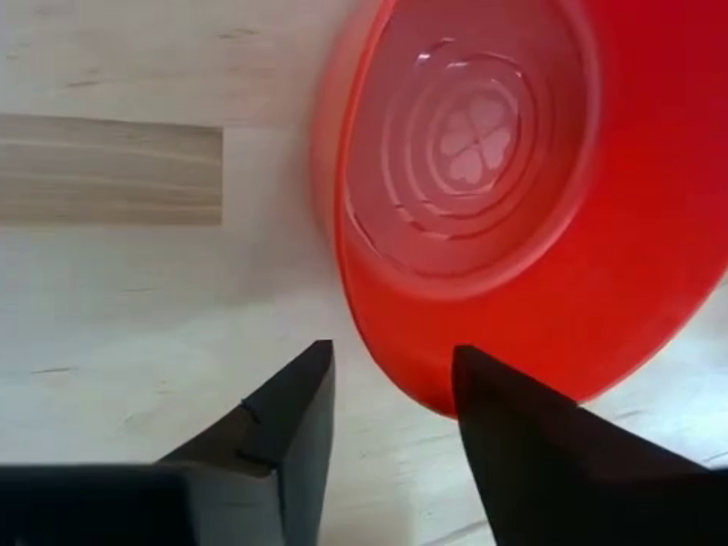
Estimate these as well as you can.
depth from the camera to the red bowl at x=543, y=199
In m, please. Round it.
0.15 meters
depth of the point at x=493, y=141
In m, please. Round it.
0.13 meters
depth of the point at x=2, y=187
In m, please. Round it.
0.09 meters
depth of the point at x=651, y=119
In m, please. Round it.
0.13 meters
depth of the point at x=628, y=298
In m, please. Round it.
0.14 meters
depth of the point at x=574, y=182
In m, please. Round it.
0.15 meters
